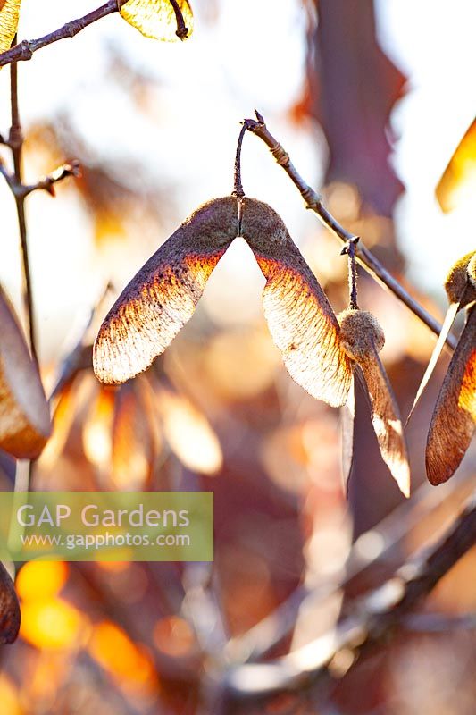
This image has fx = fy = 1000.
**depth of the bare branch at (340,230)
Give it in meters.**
0.193 m

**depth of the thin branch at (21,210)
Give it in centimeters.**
23.0 cm

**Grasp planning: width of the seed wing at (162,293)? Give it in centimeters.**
1.1 cm

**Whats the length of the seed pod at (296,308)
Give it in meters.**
0.038 m

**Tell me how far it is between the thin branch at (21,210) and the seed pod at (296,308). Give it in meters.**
0.086 m

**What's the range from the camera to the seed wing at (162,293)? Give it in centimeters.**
16.8 cm

